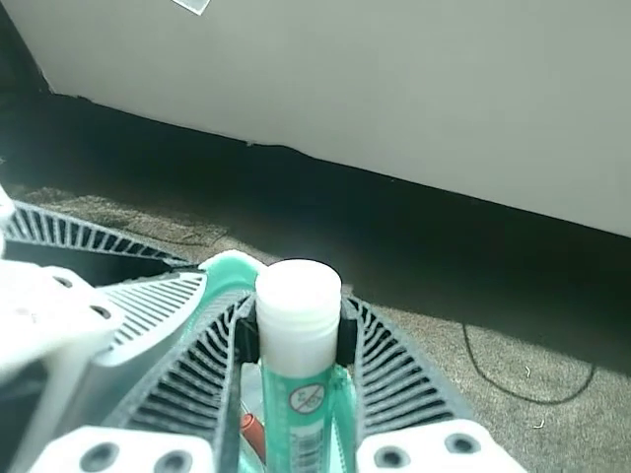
- sensor-to-pixel (65, 140) distance: 25.0 inches
- measured depth of pixel (417, 402): 3.5 inches
- nearest to cam (pixel (529, 192)|pixel (356, 157)): pixel (529, 192)
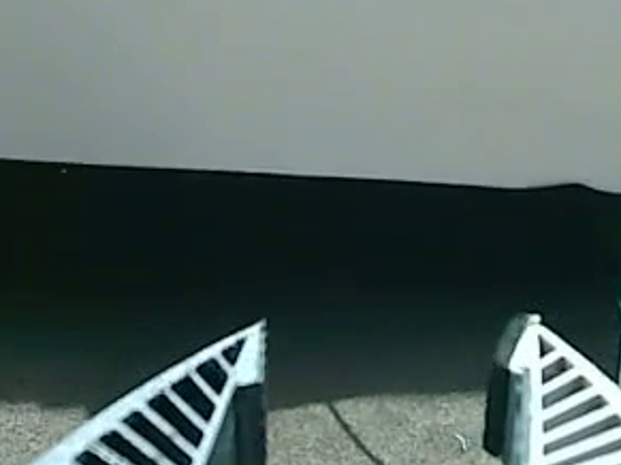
- sensor-to-pixel (48, 88) distance: 16.8 inches
- measured depth of pixel (3, 427): 13.2 inches
